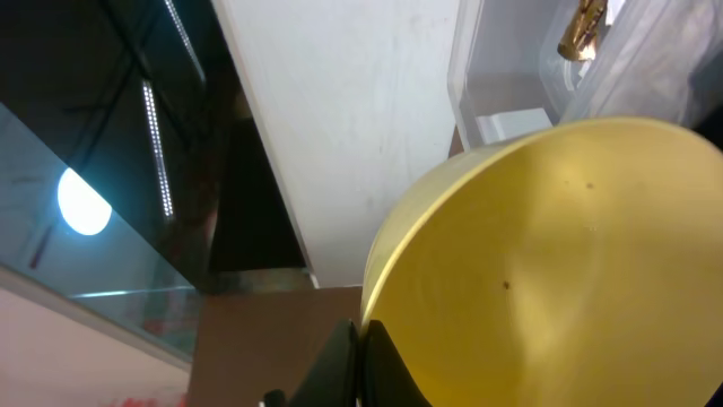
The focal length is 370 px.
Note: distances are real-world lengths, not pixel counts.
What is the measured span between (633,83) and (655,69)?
0.053 ft

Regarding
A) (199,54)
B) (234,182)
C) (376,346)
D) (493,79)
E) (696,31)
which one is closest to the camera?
(376,346)

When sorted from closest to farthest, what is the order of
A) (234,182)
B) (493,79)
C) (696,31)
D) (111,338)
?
1. (696,31)
2. (493,79)
3. (234,182)
4. (111,338)

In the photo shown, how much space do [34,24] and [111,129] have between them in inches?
8.94

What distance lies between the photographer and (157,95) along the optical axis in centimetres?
70.5

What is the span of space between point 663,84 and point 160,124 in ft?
2.694

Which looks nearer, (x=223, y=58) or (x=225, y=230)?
(x=223, y=58)

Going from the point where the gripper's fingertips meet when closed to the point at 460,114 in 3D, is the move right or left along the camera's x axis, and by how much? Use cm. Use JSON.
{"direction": "right", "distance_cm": 9.3}

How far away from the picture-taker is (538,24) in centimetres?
32.4

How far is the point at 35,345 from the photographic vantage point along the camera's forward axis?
1.223 m

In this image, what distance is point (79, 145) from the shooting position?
31.01 inches

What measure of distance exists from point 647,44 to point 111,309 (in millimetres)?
1657

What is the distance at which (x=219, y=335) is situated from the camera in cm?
119.6

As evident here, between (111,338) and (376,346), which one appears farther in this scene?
(111,338)

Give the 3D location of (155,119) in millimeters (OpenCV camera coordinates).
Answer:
(-420, -172, 755)

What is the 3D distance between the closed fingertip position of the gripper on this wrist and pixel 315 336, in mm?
1165

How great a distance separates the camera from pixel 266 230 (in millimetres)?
1110

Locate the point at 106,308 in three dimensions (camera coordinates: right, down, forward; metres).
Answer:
(-0.934, 0.392, 1.349)

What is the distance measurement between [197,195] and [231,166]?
0.521ft

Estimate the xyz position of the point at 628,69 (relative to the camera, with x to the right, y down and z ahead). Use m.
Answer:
(0.154, -0.076, 0.207)

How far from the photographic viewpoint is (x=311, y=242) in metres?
1.065

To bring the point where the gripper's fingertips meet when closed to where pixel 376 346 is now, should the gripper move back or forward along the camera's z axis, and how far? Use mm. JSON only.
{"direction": "back", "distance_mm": 19}

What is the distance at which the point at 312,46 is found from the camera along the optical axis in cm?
56.2

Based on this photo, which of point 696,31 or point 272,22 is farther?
point 272,22

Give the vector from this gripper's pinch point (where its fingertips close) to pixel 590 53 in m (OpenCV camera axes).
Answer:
(0.179, -0.150, 0.185)

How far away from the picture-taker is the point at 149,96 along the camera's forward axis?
70.7 centimetres

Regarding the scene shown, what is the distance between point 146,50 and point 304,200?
1.439 ft
